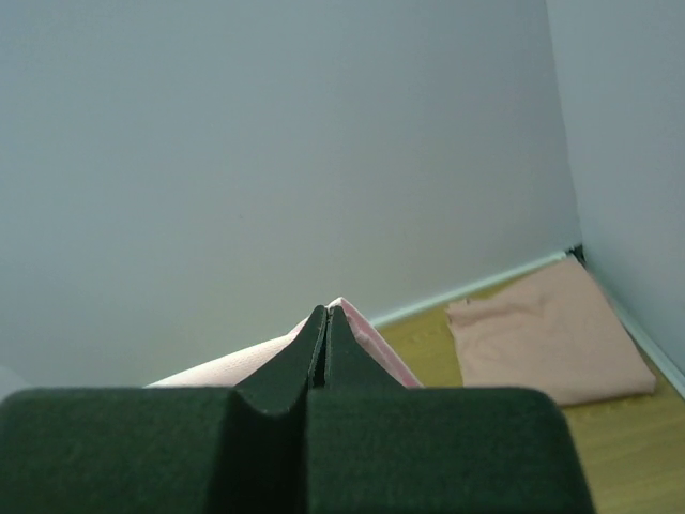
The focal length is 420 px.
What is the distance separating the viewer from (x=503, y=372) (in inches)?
24.46

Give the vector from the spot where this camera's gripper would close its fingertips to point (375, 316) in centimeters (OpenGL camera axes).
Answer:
(6.7, -9.7, -71.5)

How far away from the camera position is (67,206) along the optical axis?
68.1cm

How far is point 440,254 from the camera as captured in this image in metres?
0.784

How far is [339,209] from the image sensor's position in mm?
717

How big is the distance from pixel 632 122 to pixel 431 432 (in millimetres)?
580

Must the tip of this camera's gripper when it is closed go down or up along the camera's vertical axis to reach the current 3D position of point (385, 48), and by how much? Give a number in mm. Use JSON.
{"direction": "up", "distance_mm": 309}

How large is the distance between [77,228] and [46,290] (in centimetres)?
16.8

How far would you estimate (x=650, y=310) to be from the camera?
1.990 ft

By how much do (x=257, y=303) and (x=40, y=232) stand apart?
390mm

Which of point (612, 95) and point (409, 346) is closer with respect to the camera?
point (612, 95)

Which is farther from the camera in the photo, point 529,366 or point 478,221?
point 478,221

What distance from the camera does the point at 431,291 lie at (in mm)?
834

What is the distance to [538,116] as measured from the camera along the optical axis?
641 mm

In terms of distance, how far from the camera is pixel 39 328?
831 millimetres

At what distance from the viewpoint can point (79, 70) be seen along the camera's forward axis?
0.566m

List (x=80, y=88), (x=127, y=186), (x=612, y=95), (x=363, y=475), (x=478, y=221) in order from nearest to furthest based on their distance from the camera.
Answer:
1. (x=363, y=475)
2. (x=612, y=95)
3. (x=80, y=88)
4. (x=127, y=186)
5. (x=478, y=221)

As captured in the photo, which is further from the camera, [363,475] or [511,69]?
[511,69]

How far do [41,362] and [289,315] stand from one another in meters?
0.550

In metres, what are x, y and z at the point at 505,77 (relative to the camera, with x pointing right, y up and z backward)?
(0.233, 0.264, -0.606)

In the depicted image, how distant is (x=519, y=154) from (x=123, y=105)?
0.607 meters

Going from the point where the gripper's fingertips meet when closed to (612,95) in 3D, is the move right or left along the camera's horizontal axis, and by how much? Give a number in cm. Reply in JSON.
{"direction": "right", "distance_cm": 32.7}

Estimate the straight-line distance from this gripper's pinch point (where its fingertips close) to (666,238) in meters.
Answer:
0.527

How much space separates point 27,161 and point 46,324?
0.359 metres

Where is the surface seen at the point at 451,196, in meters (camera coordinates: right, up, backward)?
(0.179, 0.107, -0.714)

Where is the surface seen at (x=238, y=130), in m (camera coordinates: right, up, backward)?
(-0.161, 0.194, -0.628)

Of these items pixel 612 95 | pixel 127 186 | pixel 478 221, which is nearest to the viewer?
pixel 612 95
